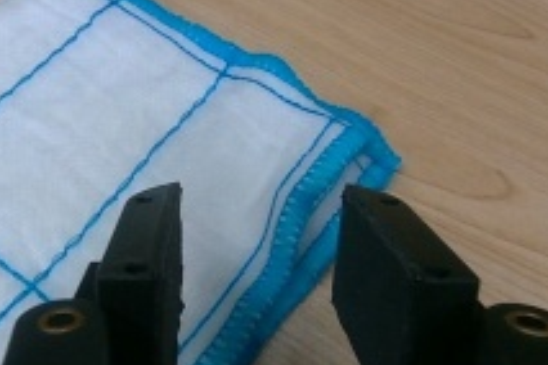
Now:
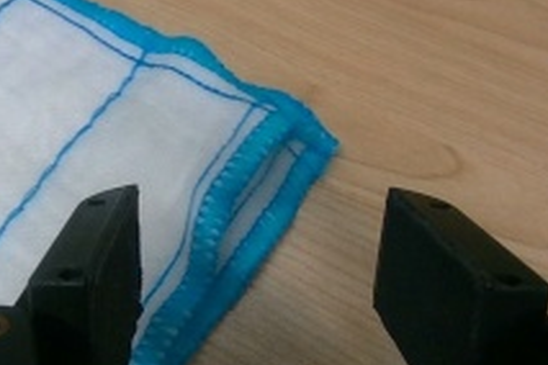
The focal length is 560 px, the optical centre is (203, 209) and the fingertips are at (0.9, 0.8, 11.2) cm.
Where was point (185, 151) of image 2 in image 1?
[267, 157]
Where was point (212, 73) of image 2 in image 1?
[292, 88]
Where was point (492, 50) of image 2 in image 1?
[541, 87]
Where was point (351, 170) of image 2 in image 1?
[411, 186]
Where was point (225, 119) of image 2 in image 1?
[305, 130]
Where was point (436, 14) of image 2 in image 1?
[489, 50]
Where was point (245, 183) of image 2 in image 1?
[323, 189]
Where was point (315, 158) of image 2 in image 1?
[379, 172]
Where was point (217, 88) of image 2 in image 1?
[297, 102]
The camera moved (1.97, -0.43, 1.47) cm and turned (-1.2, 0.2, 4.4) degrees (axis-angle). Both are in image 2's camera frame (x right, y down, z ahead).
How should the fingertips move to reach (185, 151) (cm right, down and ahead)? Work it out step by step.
Same point in image 1: (267, 157)
Lens distortion: small
Without the rotation = (267, 157) rotated by (1.2, -0.2, -4.4) degrees = (261, 140)
Shift in x = 261 - 185 = 76 px
Pixels from centre = 261 - 203 = 58 px
Depth = (focal length * move right - pixels from centre * move ahead) / shift = (560 * 1.97 - 58 * 1.47) / 76 = (1103.2 - 85.26) / 76 = 1017.94 / 76 = 13.4 cm
Right of the camera = (x - centre x) * depth / focal length = (185 - 203) * 13.4 / 560 = -0.4 cm
Down from the camera = (y - centre y) * depth / focal length = (151 - 209) * 13.4 / 560 = -1.4 cm
From the fingertips = (right, down, depth) - fingertips = (-0.4, -1.4, 13.4) - (0.9, 0.8, 11.2) = (-1.3, -2.2, 2.2) cm
Between the fingers? no
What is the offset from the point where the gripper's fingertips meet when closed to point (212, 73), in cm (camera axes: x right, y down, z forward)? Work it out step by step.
Same point in image 1: (292, 88)
Lens distortion: small
Without the rotation = (292, 88) rotated by (1.2, -0.2, -4.4) degrees = (280, 69)
Shift in x = 280 - 212 = 68 px
Pixels from centre = 280 - 203 = 77 px
Depth = (focal length * move right - pixels from centre * move ahead) / shift = (560 * 1.97 - 77 * 1.47) / 68 = (1103.2 - 113.19) / 68 = 990.01 / 68 = 14.6 cm
Right of the camera = (x - centre x) * depth / focal length = (212 - 203) * 14.6 / 560 = 0.2 cm
Down from the camera = (y - centre y) * depth / focal length = (73 - 209) * 14.6 / 560 = -3.5 cm
From the fingertips = (right, down, depth) - fingertips = (0.2, -3.5, 14.6) - (0.9, 0.8, 11.2) = (-0.7, -4.3, 3.4) cm
Between the fingers? no
